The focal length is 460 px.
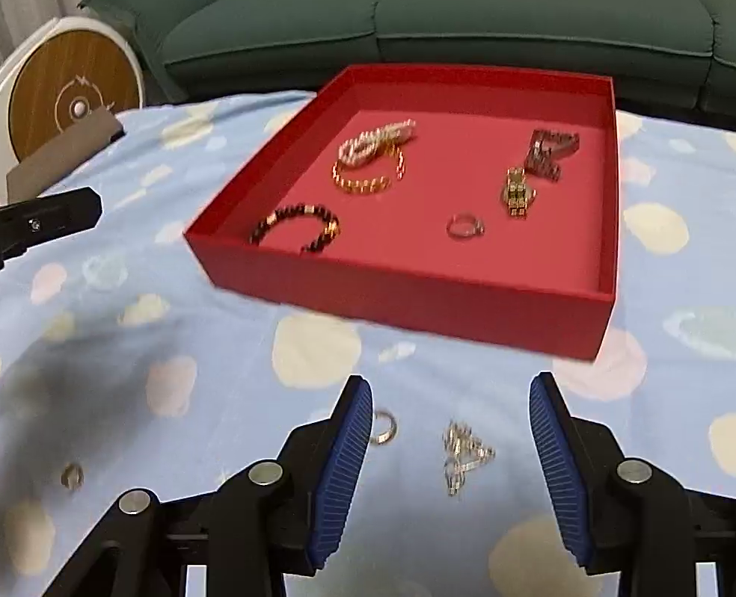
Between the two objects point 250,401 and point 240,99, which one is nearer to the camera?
point 250,401

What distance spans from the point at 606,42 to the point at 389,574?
88.3cm

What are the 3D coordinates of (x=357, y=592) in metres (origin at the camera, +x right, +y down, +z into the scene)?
(-0.010, 0.122, 0.164)

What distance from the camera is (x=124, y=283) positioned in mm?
332

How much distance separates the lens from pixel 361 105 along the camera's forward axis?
41.6 cm

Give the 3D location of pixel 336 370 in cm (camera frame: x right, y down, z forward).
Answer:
(-1.7, 3.7, 24.0)

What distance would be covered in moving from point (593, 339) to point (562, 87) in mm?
238

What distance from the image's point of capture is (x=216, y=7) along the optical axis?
1.09 meters

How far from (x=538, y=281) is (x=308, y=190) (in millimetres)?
191

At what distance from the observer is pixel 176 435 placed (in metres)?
0.23

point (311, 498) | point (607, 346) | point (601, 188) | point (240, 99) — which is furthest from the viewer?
point (240, 99)

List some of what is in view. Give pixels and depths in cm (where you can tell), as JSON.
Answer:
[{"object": "red tray", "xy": [404, 295], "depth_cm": 22.0}, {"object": "dark bead bracelet", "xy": [297, 228]}, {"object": "small ring", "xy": [71, 477]}]

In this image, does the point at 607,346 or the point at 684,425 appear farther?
the point at 607,346

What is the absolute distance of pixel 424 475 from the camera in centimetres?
19.3

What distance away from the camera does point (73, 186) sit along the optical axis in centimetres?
47.8

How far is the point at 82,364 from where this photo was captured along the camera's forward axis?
0.28 m

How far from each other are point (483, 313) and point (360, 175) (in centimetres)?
18.4

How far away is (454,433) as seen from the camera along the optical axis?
0.20 metres
